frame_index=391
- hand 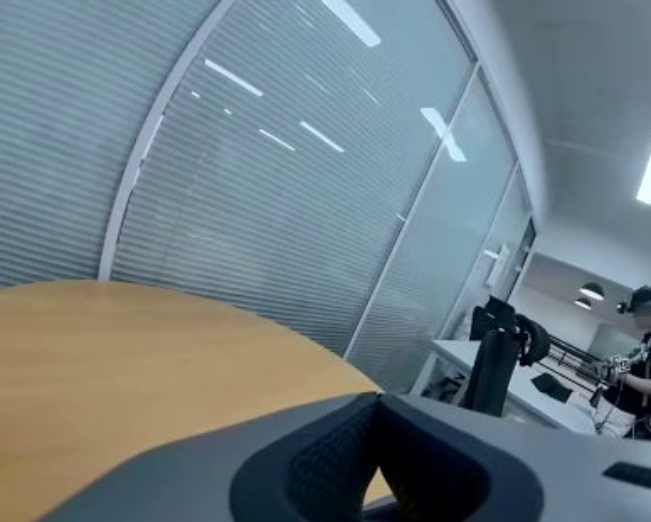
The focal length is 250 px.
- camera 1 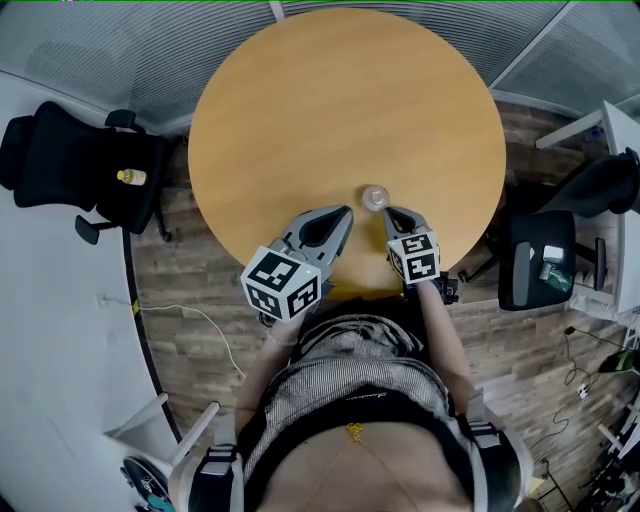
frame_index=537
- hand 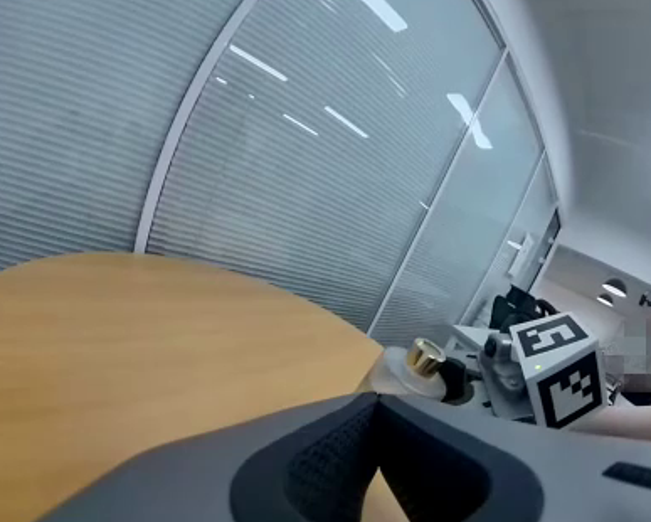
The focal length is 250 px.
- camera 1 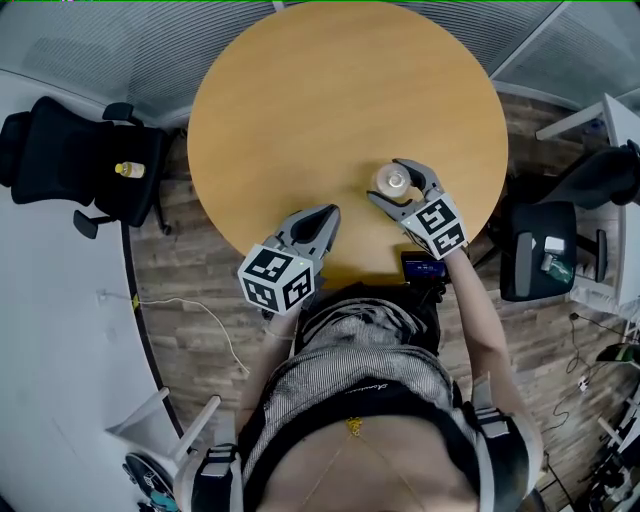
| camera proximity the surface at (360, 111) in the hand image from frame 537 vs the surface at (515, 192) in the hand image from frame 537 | the surface at (360, 111) in the hand image from frame 537 |
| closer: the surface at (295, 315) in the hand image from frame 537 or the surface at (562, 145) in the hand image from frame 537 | the surface at (295, 315) in the hand image from frame 537 |
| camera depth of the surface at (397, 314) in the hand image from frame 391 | 1.51 meters |
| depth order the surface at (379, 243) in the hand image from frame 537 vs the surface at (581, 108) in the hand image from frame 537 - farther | the surface at (581, 108) in the hand image from frame 537 |
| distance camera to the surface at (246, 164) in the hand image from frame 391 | 0.78 meters |
